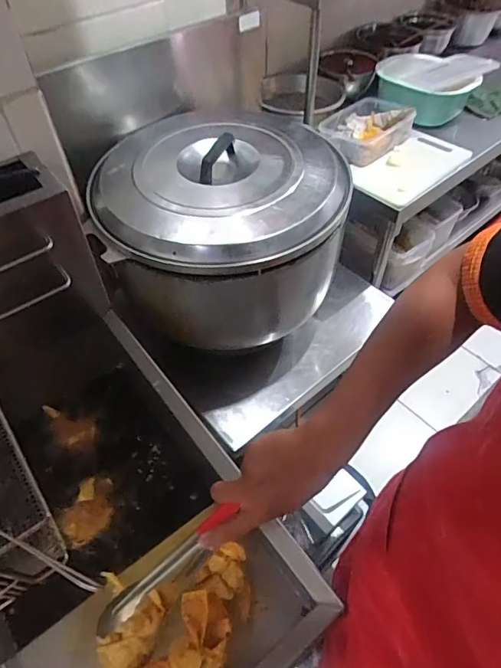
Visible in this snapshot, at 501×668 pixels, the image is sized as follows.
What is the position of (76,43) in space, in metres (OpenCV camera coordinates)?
(-0.352, -0.587, 0.905)

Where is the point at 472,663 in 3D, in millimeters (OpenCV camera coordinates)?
(140, 208, 283)

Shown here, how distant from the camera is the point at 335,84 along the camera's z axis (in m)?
1.354

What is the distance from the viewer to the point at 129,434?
0.857m

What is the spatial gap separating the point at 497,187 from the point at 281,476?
1.666 meters

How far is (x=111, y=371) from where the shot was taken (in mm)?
919

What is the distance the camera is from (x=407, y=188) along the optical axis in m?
1.082

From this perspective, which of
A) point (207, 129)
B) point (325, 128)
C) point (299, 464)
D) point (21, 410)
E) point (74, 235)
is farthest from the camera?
point (325, 128)

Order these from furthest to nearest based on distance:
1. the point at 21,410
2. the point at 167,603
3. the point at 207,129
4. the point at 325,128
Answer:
the point at 325,128, the point at 207,129, the point at 21,410, the point at 167,603

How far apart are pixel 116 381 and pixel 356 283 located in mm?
717

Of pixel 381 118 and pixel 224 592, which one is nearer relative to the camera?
pixel 224 592

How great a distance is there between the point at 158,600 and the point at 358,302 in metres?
0.893

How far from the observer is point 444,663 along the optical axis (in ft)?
1.053

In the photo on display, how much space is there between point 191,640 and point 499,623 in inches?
16.82

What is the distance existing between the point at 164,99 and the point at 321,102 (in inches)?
18.83

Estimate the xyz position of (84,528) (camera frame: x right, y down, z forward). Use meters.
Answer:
(-0.280, 0.328, 0.758)

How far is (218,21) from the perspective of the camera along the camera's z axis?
106.2 cm

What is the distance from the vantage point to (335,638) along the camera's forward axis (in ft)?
1.821

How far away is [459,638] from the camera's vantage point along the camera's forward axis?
294 mm

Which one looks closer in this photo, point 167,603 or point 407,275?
point 167,603

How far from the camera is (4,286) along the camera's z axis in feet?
2.620

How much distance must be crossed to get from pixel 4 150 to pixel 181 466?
24.22 inches
